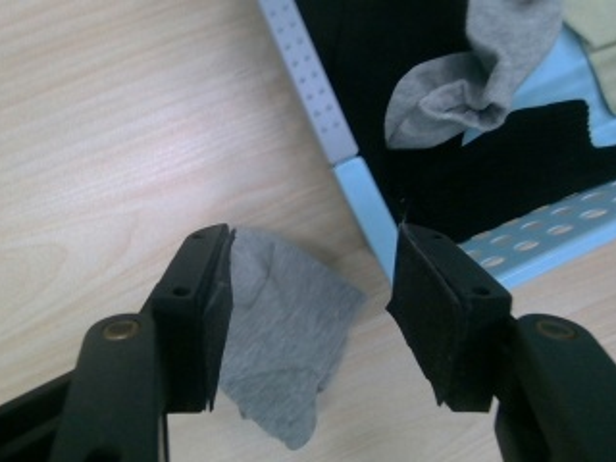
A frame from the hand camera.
How much further away from here is the spot at x=403, y=197 than the spot at x=339, y=160 in cm? Leave out the unit. 7.1
How much distance separates the camera from the grey sock seen at x=283, y=333 in cm? Leave out the unit. 22.6
distance the spot at x=551, y=27 and the grey sock seen at x=283, y=333
[cm] Leave out the unit. 20.5
